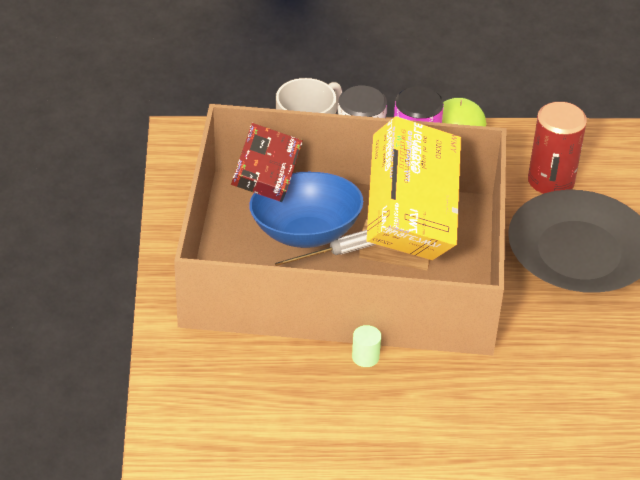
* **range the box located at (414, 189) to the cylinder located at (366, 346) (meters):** 0.20
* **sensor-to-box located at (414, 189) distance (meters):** 1.96
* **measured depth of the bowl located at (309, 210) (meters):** 2.10
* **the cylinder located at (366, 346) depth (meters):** 1.94
